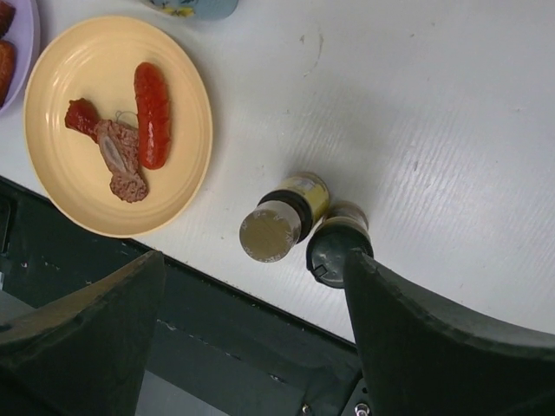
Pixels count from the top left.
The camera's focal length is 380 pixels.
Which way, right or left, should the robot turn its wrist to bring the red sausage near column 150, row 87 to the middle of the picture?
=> left
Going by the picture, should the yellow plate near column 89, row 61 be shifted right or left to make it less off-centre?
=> right
